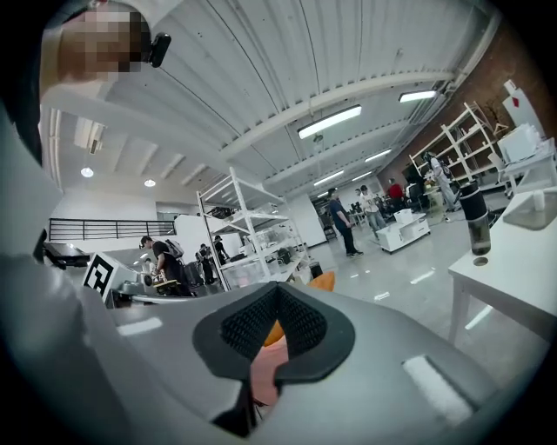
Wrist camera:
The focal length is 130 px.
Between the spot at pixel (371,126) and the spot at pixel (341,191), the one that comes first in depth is the spot at pixel (371,126).
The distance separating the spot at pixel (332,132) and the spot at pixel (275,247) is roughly 9.8ft.
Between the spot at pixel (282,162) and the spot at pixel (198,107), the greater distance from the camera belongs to the spot at pixel (282,162).
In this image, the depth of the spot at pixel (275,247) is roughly 5.3ft.
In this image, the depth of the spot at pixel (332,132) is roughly 8.9ft.
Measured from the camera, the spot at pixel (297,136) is 8.2ft away.
